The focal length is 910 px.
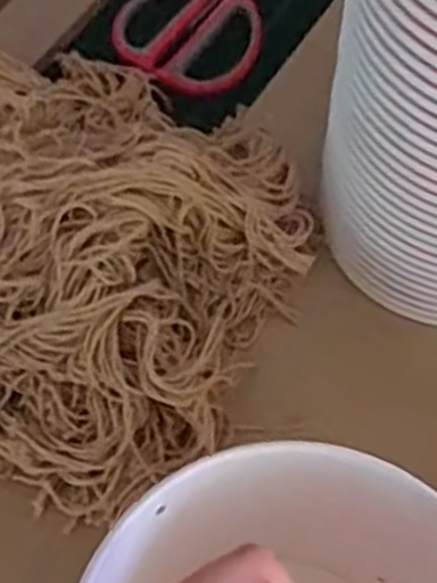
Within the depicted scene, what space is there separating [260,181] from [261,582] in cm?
28.4

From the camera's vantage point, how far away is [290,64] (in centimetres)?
62.3

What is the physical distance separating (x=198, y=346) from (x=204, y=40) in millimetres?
258

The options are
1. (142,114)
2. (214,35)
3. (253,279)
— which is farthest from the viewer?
(214,35)

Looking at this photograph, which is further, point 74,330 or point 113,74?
point 113,74

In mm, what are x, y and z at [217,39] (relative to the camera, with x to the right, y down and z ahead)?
(0, -170, 634)

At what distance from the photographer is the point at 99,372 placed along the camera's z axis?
457mm

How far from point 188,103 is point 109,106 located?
5.8 cm

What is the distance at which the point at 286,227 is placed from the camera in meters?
0.534

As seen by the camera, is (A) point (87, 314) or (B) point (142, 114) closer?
(A) point (87, 314)

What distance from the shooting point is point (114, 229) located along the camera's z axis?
469mm

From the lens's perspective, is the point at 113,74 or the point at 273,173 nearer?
the point at 273,173

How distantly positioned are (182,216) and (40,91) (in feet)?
0.505

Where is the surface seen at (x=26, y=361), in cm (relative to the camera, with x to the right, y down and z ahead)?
(-9.8, 3.6, 46.5)

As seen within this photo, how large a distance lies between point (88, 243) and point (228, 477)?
16.6cm

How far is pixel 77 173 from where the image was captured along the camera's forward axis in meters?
0.481

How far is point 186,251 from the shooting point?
515 millimetres

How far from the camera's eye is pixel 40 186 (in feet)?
1.589

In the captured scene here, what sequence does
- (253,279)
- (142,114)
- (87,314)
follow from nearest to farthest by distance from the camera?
(87,314)
(253,279)
(142,114)

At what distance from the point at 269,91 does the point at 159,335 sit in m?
0.217

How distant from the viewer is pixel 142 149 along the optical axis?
49.7cm

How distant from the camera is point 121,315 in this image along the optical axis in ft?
1.506

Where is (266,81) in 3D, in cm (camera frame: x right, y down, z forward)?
(3.2, -13.8, 61.6)
